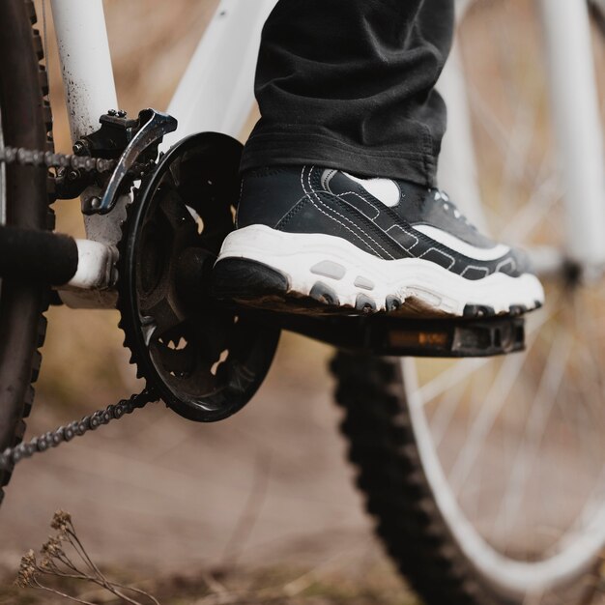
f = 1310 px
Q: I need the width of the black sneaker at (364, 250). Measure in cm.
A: I'd say 9.1 cm.
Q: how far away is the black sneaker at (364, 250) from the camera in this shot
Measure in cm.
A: It's 90.3 cm away.
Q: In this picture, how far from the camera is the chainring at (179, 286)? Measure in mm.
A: It's roughly 909 mm from the lens.
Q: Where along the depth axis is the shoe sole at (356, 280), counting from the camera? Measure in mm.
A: I'd say 878 mm.
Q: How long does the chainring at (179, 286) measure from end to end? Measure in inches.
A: Around 7.6 in, longest side.
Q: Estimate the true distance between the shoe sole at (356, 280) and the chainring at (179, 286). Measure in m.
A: About 0.125 m apart.
